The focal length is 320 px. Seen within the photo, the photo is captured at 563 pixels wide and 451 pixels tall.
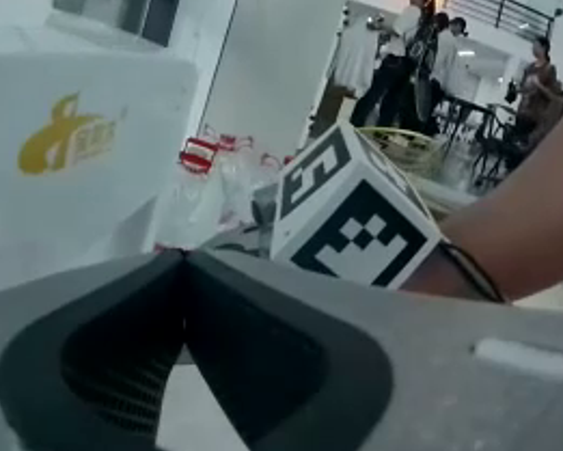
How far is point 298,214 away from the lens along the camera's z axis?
16.7 cm

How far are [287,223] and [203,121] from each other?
1.254 meters

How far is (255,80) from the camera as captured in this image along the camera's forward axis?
1.224 m

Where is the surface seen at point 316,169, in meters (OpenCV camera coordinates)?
(0.019, -0.030, 0.183)

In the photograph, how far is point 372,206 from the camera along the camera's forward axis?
0.517 feet

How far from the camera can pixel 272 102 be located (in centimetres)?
126.4

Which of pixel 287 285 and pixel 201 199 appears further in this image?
pixel 201 199

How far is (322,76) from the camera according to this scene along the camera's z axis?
121.8 centimetres

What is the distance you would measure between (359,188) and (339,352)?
0.098m

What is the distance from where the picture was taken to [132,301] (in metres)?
0.080

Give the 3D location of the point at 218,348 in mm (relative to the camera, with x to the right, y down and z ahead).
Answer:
(-16, 36, 98)

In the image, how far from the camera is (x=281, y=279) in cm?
9.6

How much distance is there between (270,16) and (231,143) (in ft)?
1.752

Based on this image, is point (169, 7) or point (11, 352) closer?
point (11, 352)

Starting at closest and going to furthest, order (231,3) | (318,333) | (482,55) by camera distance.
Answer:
(318,333) → (231,3) → (482,55)

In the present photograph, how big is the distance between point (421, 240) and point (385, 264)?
0.021 m

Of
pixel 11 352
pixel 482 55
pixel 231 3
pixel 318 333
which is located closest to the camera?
pixel 11 352

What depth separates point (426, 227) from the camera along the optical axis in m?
0.170

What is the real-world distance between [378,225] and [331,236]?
0.023m

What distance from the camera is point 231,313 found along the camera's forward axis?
0.089m

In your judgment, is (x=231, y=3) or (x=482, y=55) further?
(x=482, y=55)

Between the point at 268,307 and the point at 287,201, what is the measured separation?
111mm

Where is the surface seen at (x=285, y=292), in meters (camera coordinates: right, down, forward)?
(0.001, 0.017, 0.087)
